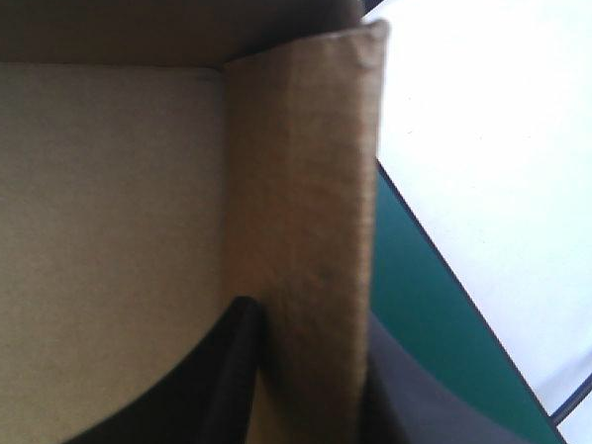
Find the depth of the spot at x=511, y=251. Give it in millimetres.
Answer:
Around 254 millimetres.
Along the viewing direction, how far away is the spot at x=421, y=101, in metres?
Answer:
Depth: 0.234 metres.
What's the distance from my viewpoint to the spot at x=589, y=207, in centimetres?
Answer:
Roughly 25.6 centimetres.
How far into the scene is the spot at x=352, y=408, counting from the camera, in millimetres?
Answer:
The spot at x=352, y=408 sits about 88 millimetres away.
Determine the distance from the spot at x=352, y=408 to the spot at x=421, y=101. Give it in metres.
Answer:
Roughly 0.179 metres.
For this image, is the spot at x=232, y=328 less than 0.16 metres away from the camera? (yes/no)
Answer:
Yes
